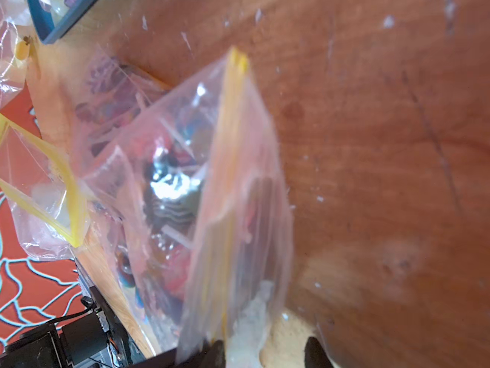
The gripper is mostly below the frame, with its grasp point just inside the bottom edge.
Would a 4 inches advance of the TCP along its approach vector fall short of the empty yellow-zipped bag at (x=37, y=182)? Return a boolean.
true
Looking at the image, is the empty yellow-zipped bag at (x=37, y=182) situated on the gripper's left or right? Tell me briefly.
Left, that's it.
